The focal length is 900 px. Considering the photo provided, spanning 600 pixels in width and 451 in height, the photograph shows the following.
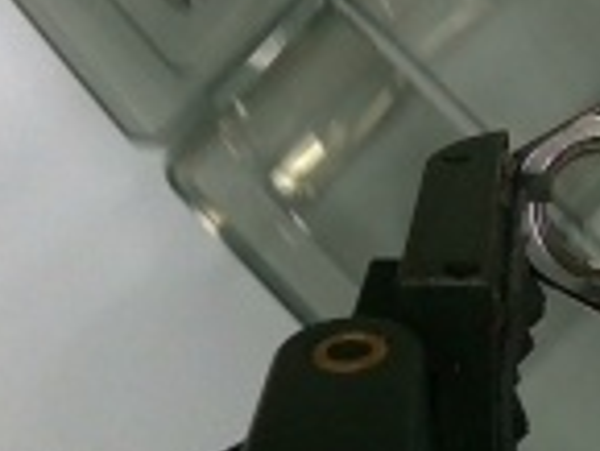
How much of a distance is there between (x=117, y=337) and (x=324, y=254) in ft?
0.183

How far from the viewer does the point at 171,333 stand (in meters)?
0.229

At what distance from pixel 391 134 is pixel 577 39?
1.91 inches

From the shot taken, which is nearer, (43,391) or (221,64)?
(221,64)

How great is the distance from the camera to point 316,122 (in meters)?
0.215

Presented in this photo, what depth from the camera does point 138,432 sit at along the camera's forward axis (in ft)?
0.758

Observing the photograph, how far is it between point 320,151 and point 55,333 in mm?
80

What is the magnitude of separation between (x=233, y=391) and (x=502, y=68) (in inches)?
3.90

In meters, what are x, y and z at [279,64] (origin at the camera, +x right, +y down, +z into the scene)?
(-0.003, -0.034, 0.192)

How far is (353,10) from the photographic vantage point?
200 mm

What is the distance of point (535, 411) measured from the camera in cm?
20.0

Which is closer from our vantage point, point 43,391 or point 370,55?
point 370,55

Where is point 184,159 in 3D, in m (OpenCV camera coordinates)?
(-0.022, -0.014, 0.192)

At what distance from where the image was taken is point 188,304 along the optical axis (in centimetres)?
22.7

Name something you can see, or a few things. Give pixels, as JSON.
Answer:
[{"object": "steel hex nut", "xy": [593, 200]}]

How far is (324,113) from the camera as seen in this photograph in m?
0.214

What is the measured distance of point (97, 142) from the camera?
0.772 ft
